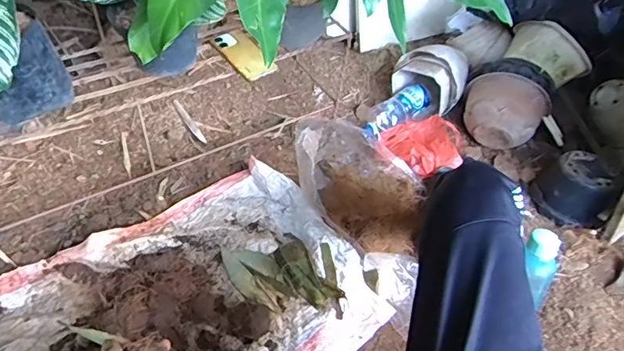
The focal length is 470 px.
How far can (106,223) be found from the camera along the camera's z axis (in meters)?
1.036

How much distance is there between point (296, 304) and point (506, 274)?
49.9 cm

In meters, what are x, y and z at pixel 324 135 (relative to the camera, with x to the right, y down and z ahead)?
(0.034, -0.108, 1.262)

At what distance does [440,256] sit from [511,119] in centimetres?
77.4

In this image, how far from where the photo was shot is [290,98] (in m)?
1.398

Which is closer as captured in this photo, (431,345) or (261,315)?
(431,345)

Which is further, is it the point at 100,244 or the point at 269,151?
the point at 269,151

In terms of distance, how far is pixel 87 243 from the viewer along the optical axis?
3.121 feet

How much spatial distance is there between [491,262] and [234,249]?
618 millimetres

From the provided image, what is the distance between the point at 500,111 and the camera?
117.2cm

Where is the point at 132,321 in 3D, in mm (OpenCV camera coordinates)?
(-296, 240, 777)

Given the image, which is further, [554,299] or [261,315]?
[554,299]

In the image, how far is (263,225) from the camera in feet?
3.496

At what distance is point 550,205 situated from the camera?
109.1 cm

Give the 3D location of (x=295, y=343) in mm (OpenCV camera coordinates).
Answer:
(-31, 310, 872)

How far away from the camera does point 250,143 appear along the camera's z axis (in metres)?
1.242

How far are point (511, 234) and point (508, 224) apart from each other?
1.2 centimetres

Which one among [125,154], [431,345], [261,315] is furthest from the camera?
[125,154]

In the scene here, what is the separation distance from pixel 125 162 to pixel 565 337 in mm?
1057

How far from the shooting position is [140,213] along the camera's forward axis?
1061 mm

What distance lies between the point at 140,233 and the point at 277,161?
385 mm

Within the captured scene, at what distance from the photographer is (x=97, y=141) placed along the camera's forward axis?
48.47 inches

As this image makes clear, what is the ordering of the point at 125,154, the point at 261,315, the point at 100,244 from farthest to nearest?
the point at 125,154
the point at 100,244
the point at 261,315
